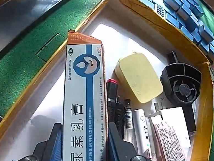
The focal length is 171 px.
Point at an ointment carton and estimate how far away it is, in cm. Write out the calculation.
Pixel: (85, 112)
Edges: (63, 124), (106, 124)
Size in the image = 106 - 63 = 43 px
True size ≈ 2.8 cm
Depth = focal length * true size / size in the image = 171 * 2.8 / 43 = 11.1 cm
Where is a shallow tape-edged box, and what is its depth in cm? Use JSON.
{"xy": [207, 101], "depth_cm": 22.3}
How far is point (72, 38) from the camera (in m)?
0.14
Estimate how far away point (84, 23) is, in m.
0.18
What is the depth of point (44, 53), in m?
0.21
